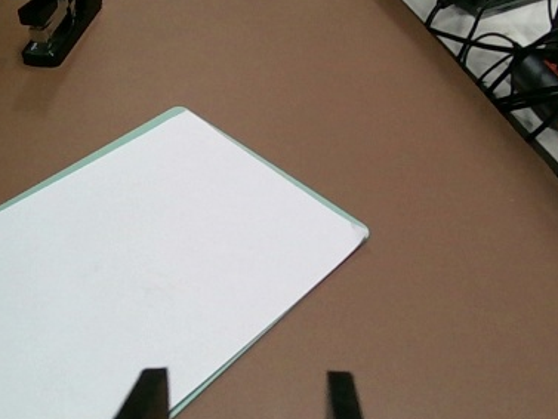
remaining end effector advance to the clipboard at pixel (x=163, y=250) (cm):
24.4
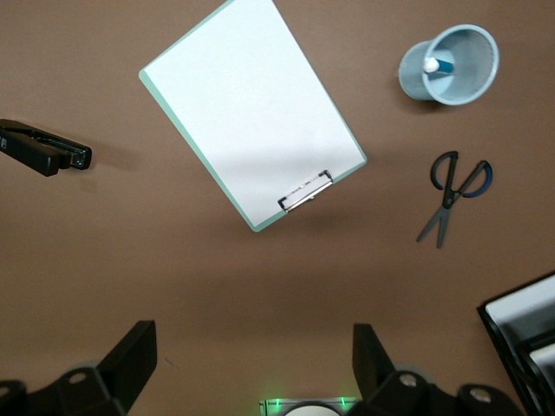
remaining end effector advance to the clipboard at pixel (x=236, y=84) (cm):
36.6
